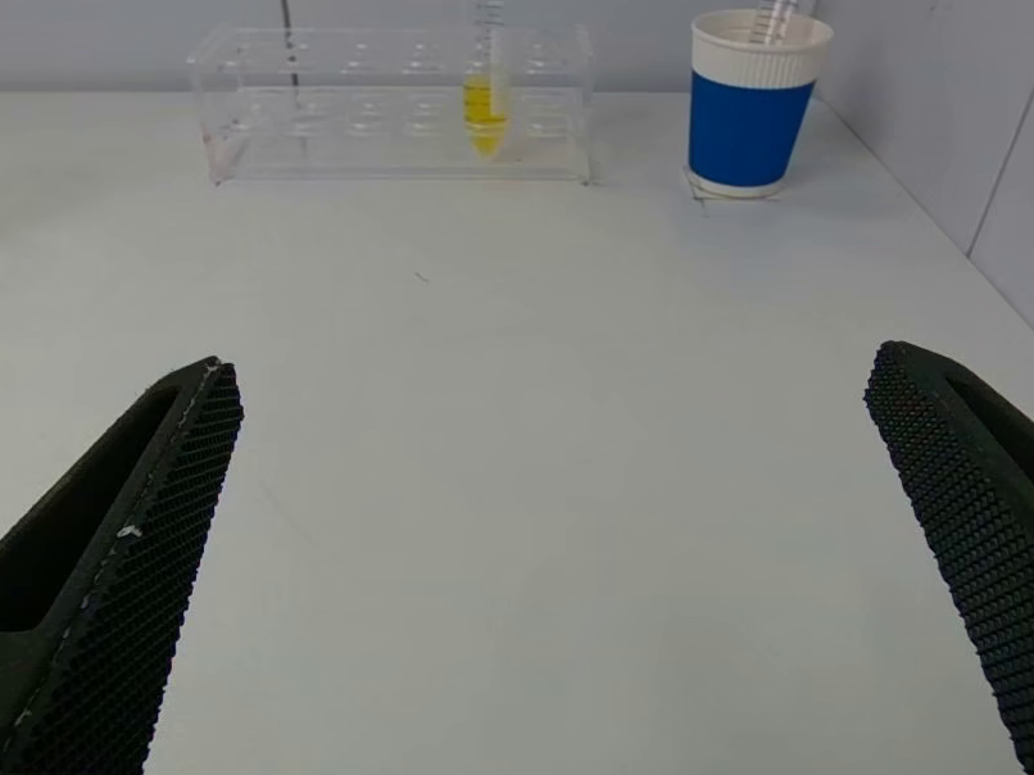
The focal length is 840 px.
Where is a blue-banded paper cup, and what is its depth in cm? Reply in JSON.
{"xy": [754, 77], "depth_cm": 45.0}
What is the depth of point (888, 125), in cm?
53.9
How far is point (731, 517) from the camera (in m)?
0.298
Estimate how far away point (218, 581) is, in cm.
27.4
